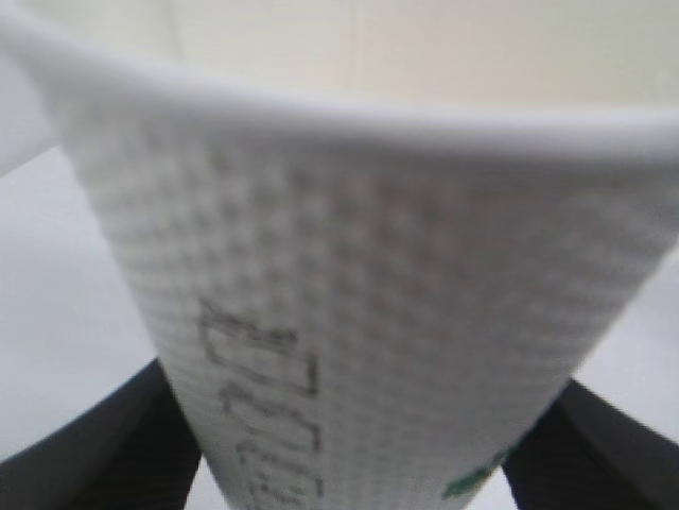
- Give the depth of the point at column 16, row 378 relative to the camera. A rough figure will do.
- 29 cm, roughly.
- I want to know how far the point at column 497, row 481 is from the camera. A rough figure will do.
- Roughly 25 cm from the viewpoint.
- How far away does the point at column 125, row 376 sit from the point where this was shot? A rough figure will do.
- The depth is 29 cm.
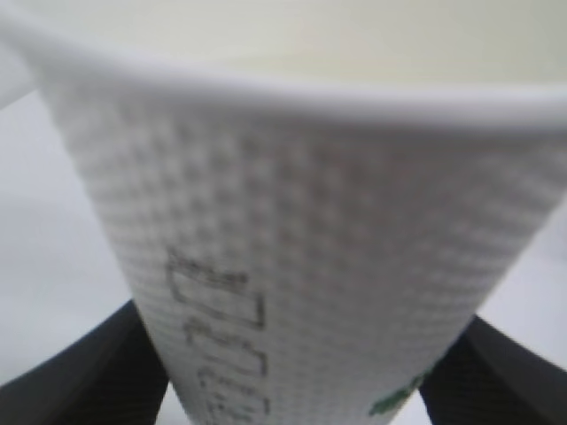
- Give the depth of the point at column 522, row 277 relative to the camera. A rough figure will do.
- 31 cm, roughly.
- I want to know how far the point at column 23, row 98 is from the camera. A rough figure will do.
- Roughly 49 cm from the viewpoint.
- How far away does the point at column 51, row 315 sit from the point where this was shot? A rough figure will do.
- The depth is 27 cm.
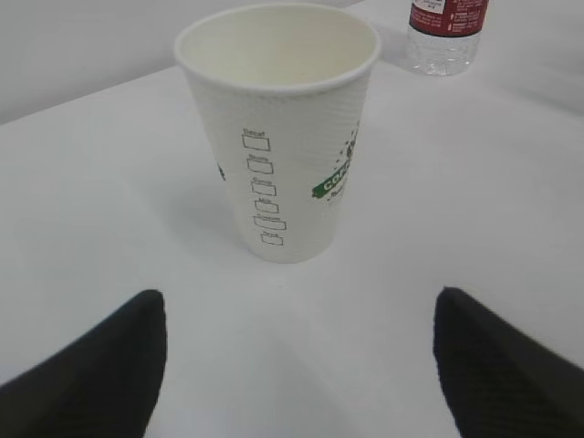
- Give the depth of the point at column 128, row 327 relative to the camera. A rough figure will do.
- 9 cm, roughly.
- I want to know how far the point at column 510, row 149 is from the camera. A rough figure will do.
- Roughly 33 cm from the viewpoint.
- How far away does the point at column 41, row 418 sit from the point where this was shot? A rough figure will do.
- The depth is 6 cm.
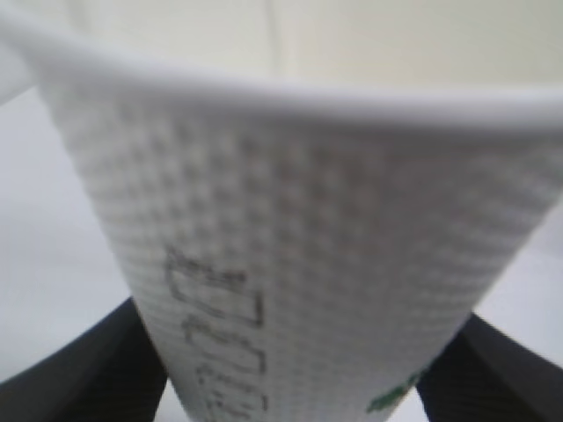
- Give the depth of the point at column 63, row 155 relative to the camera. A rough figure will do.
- 41 cm, roughly.
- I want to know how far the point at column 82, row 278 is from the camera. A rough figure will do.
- Roughly 29 cm from the viewpoint.
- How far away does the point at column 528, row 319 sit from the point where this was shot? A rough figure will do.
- The depth is 27 cm.
